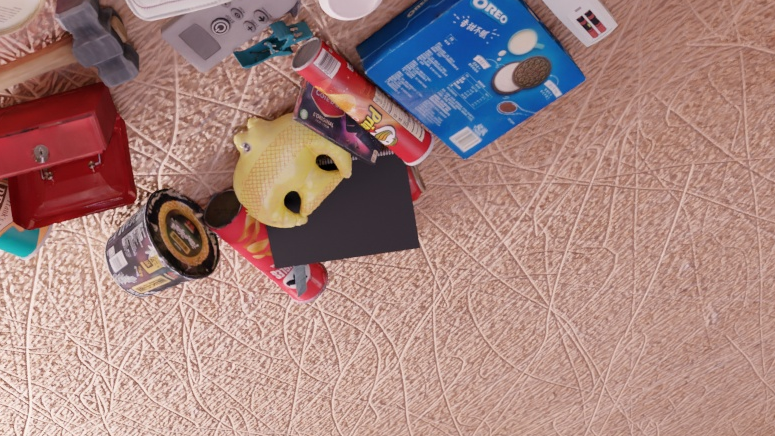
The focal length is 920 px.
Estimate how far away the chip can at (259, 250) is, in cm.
135.3
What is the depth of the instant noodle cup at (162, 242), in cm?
128.2
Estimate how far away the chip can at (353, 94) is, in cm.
116.3
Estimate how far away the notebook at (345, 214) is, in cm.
127.2
